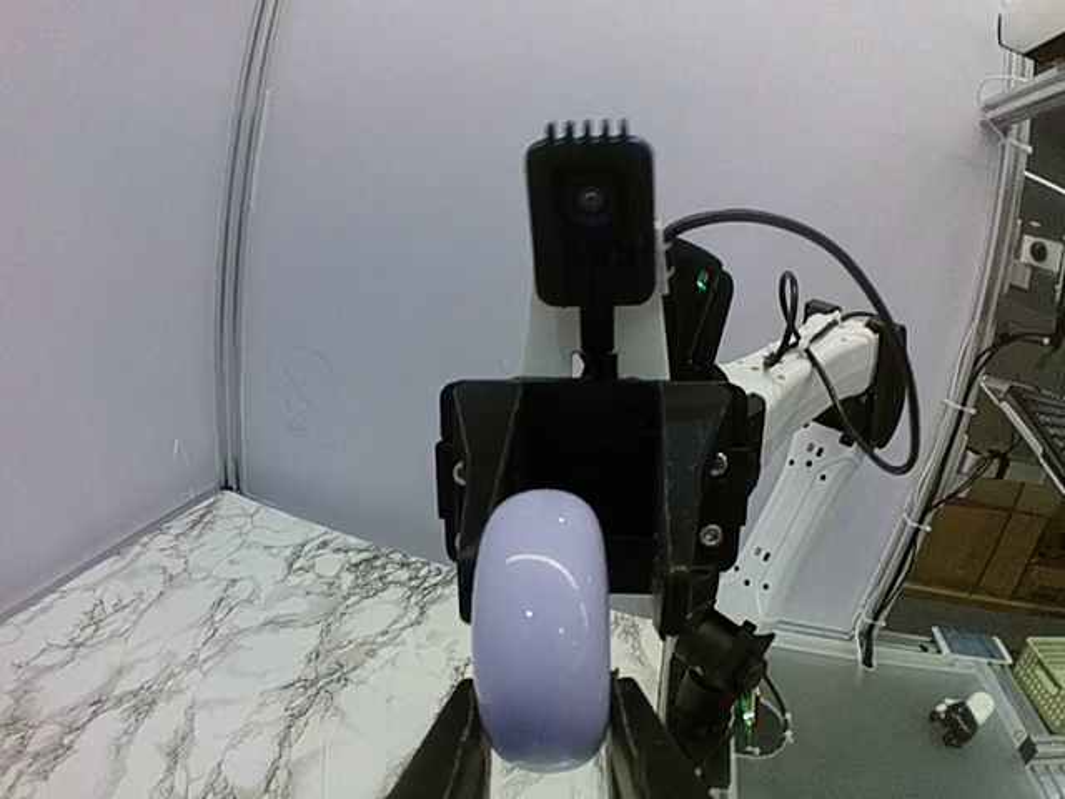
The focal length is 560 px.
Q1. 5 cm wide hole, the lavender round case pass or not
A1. Yes.

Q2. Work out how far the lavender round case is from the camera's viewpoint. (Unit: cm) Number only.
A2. 7.6

